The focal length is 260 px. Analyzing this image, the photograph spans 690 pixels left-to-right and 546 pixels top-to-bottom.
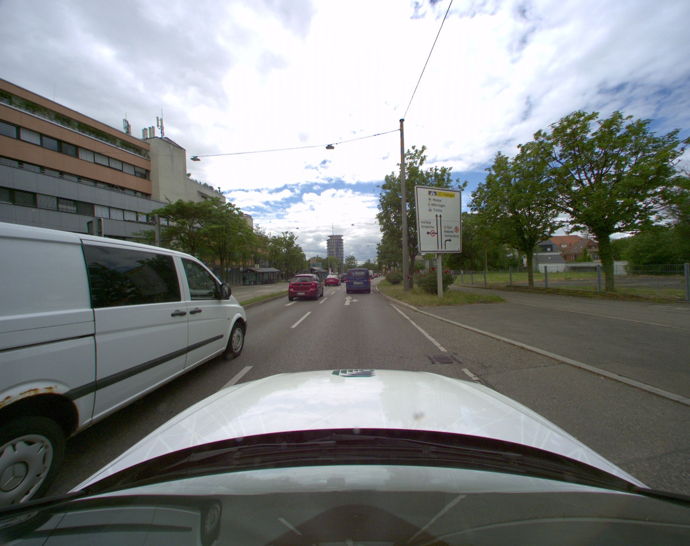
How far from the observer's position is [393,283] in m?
28.5

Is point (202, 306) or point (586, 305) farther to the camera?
point (586, 305)

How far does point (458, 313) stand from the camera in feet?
27.7

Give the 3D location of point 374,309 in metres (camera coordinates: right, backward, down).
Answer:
(1.00, -10.65, 1.53)

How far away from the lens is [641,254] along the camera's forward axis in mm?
30678

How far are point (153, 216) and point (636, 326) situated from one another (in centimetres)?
3254

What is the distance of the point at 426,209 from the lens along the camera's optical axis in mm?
11783

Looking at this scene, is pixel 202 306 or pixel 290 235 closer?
pixel 202 306

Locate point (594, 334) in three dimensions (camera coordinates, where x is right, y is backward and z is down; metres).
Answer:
(4.91, -5.19, 1.24)

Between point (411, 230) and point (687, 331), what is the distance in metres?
12.2

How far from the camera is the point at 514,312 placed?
804cm

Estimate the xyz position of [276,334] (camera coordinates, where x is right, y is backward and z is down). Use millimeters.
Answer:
(-1867, -6541, 1568)

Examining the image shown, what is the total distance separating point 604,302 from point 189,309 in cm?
1201

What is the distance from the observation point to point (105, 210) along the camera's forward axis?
3430 centimetres

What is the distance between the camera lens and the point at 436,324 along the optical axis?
285 inches

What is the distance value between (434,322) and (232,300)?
550 centimetres

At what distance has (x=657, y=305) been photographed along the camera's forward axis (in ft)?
25.0

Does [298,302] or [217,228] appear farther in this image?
[217,228]

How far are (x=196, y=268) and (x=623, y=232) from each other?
49.4 ft

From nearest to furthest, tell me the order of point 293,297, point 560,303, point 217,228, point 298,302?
point 560,303 → point 298,302 → point 293,297 → point 217,228

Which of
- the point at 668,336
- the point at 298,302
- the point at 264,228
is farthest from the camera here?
the point at 264,228

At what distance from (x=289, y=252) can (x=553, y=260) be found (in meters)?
73.8

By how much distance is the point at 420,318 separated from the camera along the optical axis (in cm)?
814
